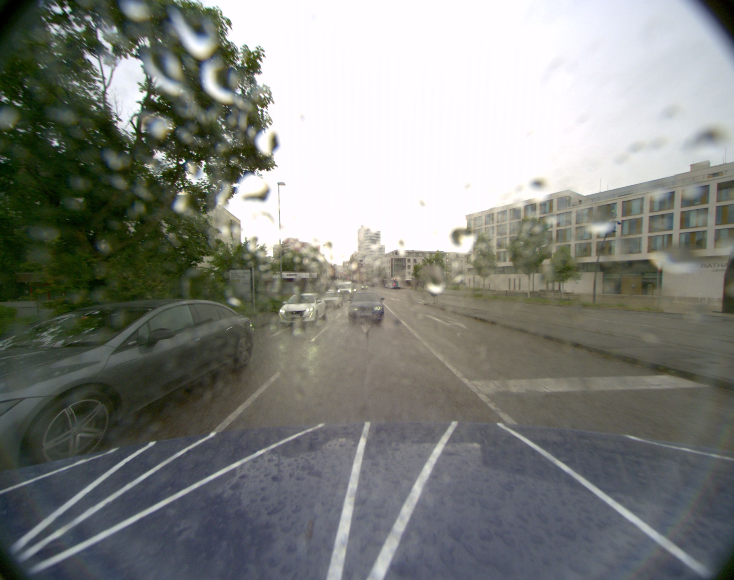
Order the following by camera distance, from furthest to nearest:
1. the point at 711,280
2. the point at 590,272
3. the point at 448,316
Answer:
the point at 590,272, the point at 711,280, the point at 448,316

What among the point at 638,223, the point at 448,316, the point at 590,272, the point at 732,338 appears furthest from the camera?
the point at 590,272

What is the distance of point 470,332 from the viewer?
8900mm

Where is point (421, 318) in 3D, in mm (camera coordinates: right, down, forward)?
(2642, 1274, 12832)

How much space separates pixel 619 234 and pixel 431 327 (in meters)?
56.0

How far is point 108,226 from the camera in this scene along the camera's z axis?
848 centimetres

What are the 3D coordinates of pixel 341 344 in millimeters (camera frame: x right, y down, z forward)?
(-845, 1585, 7981)

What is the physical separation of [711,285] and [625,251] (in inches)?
431

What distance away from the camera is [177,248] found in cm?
977

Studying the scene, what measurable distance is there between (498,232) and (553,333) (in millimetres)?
64792

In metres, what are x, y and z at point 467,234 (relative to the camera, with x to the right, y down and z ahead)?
(27.56, -16.22, 71.66)

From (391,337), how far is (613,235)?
58407mm

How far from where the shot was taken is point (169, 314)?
391cm

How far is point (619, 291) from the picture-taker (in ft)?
159

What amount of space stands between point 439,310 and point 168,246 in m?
14.2

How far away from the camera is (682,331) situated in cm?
814

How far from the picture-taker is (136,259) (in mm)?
7336

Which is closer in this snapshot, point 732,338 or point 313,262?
point 732,338

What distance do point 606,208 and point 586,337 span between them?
57469 mm

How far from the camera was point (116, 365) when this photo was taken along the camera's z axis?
285cm

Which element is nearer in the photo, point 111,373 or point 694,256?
point 111,373

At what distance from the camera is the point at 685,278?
4050 cm

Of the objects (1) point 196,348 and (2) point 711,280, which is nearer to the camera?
(1) point 196,348
